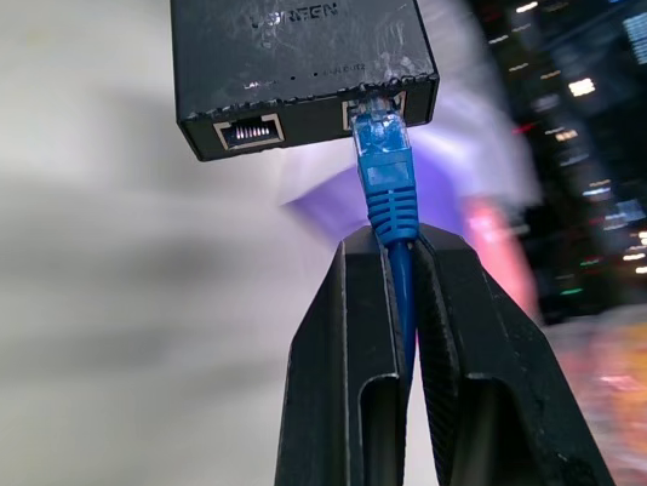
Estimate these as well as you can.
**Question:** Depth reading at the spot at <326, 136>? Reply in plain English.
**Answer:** Around 4.3 inches.

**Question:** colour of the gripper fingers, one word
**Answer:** Black

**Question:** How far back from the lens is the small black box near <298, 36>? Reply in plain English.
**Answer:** 4.0 inches.

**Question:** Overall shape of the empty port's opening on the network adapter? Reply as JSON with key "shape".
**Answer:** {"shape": "rectangular"}

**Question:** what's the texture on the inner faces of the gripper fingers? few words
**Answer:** fine ridges

